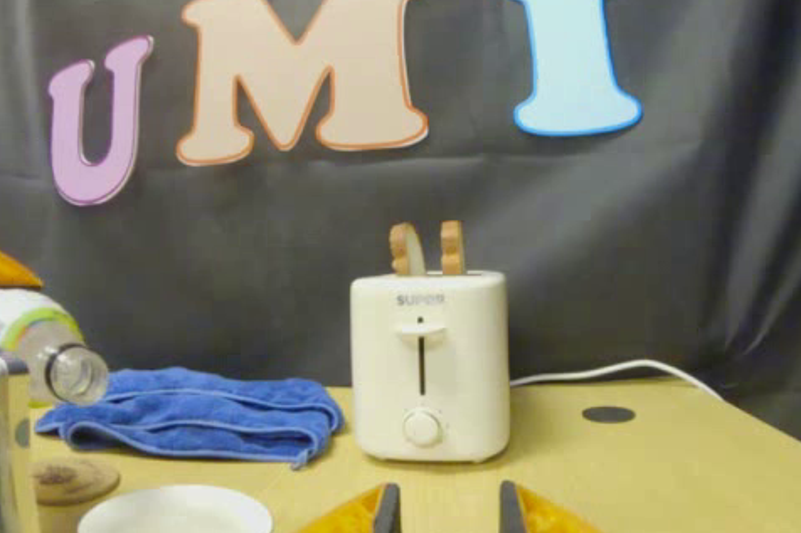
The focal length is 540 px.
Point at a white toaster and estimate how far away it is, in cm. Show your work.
Location: (429, 321)
Edges: (353, 368), (507, 365)
Size in the image = √((507 - 353)² + (368 - 365)²) = 154 px
True size ≈ 12.6 cm
Depth = focal length × true size / size in the image = 540 × 12.6 / 154 = 44.2 cm
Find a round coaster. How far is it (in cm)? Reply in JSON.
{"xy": [78, 481], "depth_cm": 31.0}
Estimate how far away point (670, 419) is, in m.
0.515
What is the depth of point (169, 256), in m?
0.736
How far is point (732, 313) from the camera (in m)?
0.637
